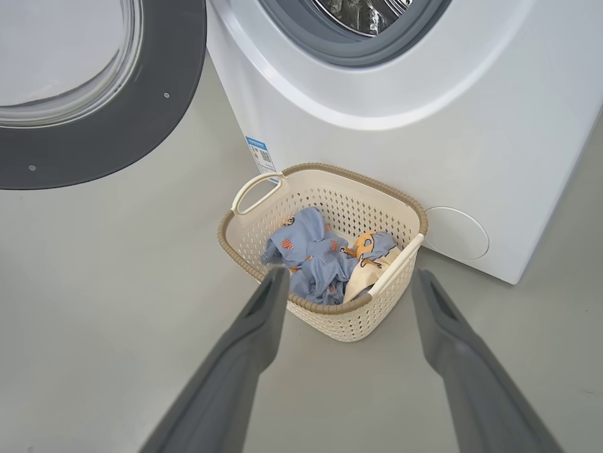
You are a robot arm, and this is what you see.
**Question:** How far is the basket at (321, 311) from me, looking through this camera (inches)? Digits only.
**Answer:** 13.3

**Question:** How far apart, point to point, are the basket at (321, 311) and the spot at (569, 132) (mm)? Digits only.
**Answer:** 288

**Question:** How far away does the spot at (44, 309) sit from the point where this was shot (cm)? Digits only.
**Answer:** 63.4

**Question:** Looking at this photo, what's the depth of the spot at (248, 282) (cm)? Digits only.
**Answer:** 55.9

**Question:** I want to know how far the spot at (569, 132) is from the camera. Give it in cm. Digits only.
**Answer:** 24.1

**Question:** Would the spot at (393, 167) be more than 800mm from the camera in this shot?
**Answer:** No.

